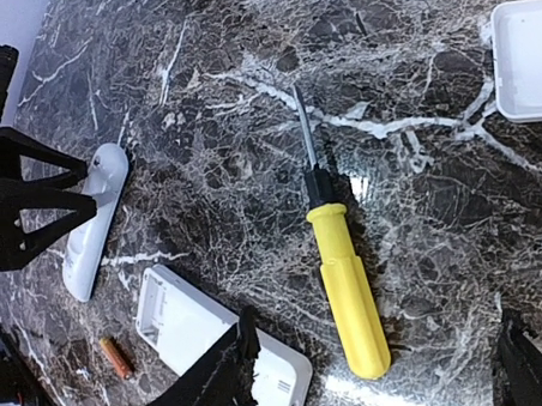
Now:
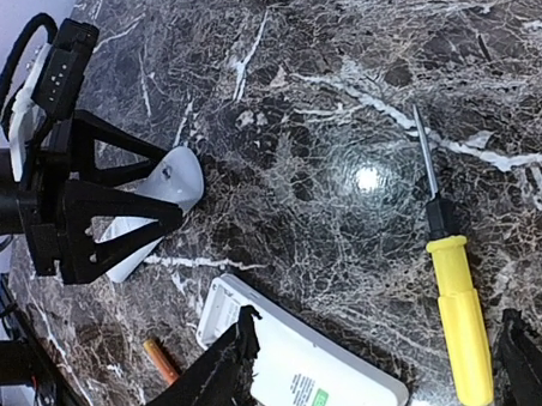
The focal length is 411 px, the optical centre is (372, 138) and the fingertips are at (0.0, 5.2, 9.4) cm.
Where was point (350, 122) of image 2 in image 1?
[249, 111]
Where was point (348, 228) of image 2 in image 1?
[250, 209]
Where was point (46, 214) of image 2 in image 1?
out of view
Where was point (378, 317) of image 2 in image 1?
[280, 293]
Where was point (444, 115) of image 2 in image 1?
[325, 92]
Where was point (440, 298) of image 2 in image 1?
[322, 266]
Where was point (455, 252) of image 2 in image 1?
[331, 219]
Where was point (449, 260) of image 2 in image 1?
[326, 227]
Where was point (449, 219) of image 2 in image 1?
[325, 188]
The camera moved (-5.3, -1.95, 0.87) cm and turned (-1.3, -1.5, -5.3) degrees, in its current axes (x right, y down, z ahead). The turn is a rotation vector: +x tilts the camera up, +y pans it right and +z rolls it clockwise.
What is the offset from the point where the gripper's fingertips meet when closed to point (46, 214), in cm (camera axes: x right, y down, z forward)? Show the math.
In image 1: out of view, so can't triangulate
Estimated depth: about 18.4 cm
Right of the camera: about -19.0 cm
Down from the camera: about 4.5 cm
From the fingertips = (right, down, depth) - fingertips = (-19.0, 4.5, 18.4) - (0.0, 5.2, 9.4) = (-19.0, -0.7, 9.0) cm
If I closed now, would that point be between the fingertips? no
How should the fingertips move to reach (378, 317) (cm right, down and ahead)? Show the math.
In image 1: (280, 293)
Lens distortion: too large to triangulate
Estimated depth: about 19.6 cm
Right of the camera: about 0.3 cm
Down from the camera: about 9.2 cm
From the fingertips = (right, down, depth) - fingertips = (0.3, 9.2, 19.6) - (0.0, 5.2, 9.4) = (0.3, 4.0, 10.2) cm
If I closed now, would that point be between the fingertips? no
